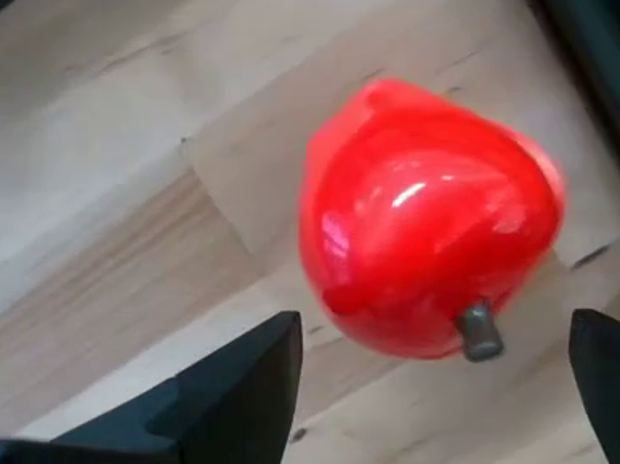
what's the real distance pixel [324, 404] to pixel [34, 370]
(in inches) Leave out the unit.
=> 3.6
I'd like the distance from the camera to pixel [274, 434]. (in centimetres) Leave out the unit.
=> 9.0
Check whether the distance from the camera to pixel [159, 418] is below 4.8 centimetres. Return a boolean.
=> false
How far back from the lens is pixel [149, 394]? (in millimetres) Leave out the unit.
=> 73
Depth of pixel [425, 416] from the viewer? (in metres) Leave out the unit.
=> 0.156
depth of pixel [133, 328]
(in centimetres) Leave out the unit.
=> 16.6
